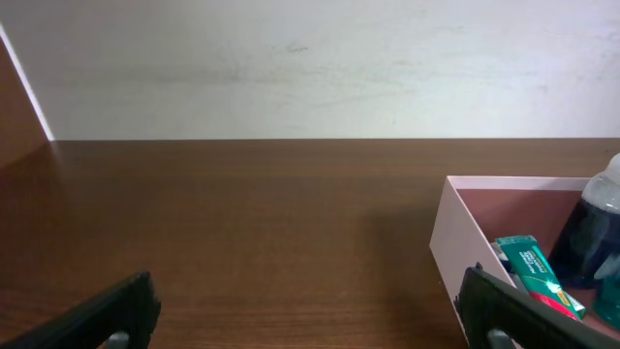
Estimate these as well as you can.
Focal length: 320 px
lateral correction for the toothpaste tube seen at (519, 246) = right
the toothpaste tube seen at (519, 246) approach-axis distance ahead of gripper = 14.7 centimeters
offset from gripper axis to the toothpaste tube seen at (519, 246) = right 18.2 centimeters / down 10.3 centimeters
